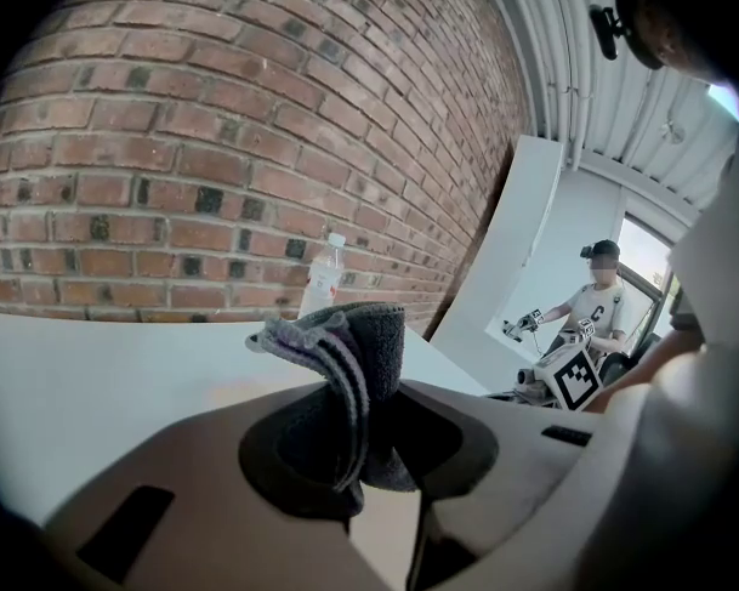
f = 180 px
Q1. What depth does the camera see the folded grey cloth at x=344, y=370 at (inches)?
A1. ~3 in

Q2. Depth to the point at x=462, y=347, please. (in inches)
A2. ~39 in

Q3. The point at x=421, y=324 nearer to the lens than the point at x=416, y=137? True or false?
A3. false

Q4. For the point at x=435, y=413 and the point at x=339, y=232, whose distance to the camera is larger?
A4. the point at x=339, y=232

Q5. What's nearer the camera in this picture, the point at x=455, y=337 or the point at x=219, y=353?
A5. the point at x=219, y=353

